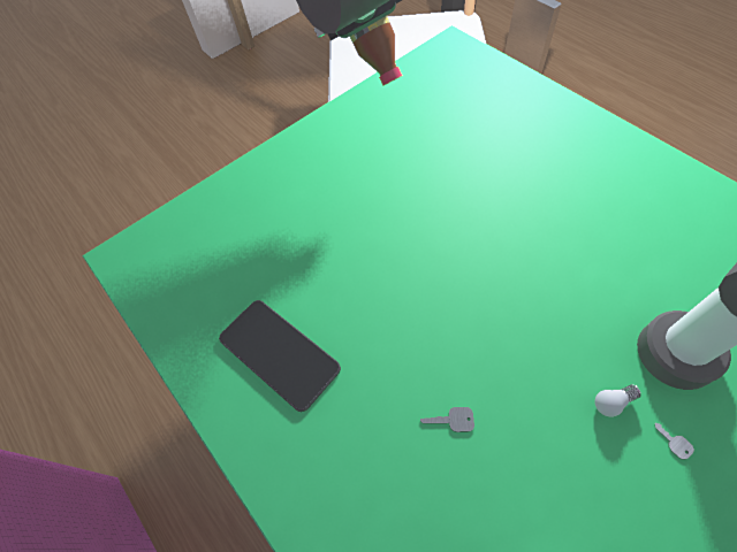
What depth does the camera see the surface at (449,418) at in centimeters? 54.2
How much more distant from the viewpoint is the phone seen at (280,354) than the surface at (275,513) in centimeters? 8.4
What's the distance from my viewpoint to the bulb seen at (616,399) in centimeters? 51.5
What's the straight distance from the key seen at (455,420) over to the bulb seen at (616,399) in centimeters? 17.8
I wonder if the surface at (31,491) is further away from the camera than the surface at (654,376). Yes.
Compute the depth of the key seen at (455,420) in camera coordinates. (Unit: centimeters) 54.1
